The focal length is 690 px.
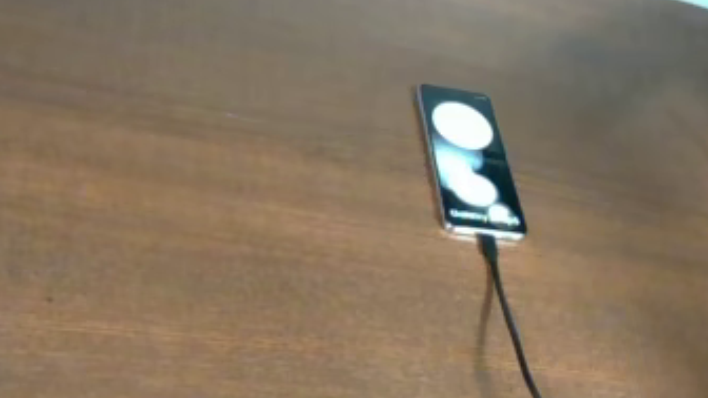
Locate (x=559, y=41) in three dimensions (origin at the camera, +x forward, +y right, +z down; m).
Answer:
(0.762, 0.225, -0.173)

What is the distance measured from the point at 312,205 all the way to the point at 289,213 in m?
0.021

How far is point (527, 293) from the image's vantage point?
506 mm

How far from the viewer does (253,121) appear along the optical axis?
541mm

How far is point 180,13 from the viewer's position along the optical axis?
603 mm

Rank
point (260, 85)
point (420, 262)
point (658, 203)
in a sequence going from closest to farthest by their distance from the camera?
point (420, 262), point (260, 85), point (658, 203)

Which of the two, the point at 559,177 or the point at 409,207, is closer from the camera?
the point at 409,207

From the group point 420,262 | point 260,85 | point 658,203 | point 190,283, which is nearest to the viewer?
point 190,283

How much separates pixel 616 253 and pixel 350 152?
235mm

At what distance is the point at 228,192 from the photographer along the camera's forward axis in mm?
487

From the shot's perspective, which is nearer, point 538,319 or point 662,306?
point 538,319

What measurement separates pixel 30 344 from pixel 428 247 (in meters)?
0.273

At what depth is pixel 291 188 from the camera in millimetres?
507

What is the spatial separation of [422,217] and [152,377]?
23.6cm

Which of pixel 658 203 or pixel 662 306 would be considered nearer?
pixel 662 306

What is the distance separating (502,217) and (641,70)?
1.135 feet

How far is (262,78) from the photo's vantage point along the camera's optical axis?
57.8cm

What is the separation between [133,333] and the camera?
1.298 ft

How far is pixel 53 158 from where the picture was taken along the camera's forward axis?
46.2 cm

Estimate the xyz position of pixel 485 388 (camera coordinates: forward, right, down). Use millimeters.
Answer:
(441, 86, 124)

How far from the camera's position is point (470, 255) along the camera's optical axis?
1.686 feet

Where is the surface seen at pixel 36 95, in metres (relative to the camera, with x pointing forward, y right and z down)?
(0.494, -0.227, -0.073)

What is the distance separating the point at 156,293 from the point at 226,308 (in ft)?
0.141
